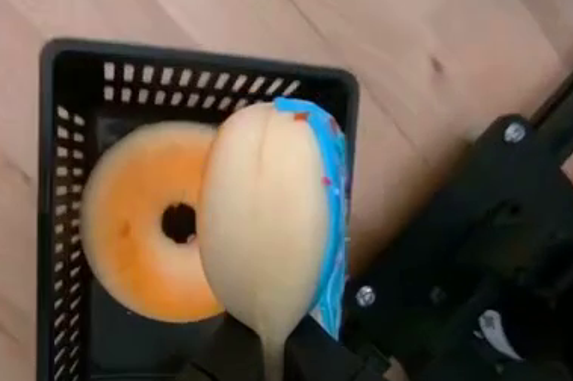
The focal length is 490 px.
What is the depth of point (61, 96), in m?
0.170
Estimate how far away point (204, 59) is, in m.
0.168
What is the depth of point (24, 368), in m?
0.223
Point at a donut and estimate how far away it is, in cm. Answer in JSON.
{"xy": [141, 195], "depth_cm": 19.3}
